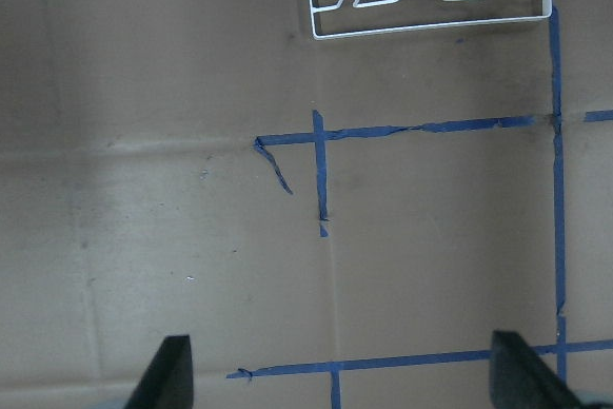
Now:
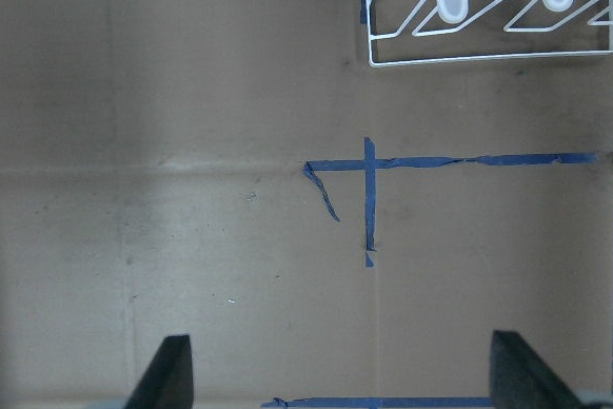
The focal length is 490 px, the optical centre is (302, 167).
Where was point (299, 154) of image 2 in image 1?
[249, 129]
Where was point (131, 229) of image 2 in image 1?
[83, 213]
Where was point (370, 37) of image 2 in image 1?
[312, 10]
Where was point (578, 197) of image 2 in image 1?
[519, 159]
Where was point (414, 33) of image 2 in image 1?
[355, 4]
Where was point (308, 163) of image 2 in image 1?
[258, 138]
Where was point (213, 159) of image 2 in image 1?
[163, 139]
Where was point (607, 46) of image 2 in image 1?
[540, 12]
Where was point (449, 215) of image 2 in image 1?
[397, 182]
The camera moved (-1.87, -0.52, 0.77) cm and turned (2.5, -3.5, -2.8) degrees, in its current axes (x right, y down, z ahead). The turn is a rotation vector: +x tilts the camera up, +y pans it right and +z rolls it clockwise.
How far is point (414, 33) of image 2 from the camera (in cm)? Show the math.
In image 1: (355, 4)
Lens distortion: small
Corrected for the turn = (355, 4) rotated by (-2.5, 3.5, 2.8) degrees = (392, 30)
Disparity in x = 392 - 414 = -22 px
Pixels from centre = 392 - 302 = 90 px
Depth = (focal length * move right - pixels from centre * move ahead) / disparity = (490 * (-1.87) - 90 * 0.77) / (-22) = (-916.3 - 69.3) / (-22) = -985.6 / (-22) = 44.8 cm
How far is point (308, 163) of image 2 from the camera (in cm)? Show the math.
In image 1: (258, 138)
Lens distortion: small
Corrected for the turn = (258, 138) rotated by (-2.5, 3.5, 2.8) degrees = (289, 158)
Disparity in x = 289 - 308 = -19 px
Pixels from centre = 289 - 302 = -13 px
Depth = (focal length * move right - pixels from centre * move ahead) / disparity = (490 * (-1.87) - (-13) * 0.77) / (-19) = (-916.3 - (-10.01)) / (-19) = -906.29 / (-19) = 47.7 cm
